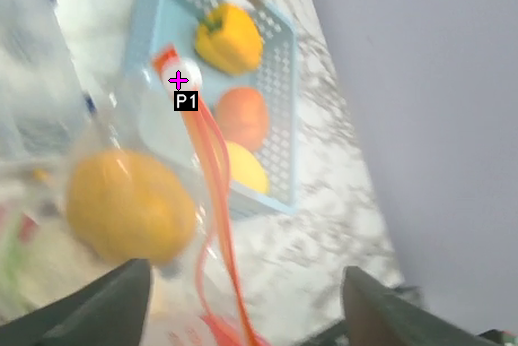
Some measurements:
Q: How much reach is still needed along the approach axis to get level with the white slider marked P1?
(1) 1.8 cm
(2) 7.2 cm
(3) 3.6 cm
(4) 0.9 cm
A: 2
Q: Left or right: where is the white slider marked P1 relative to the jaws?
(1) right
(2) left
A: 2
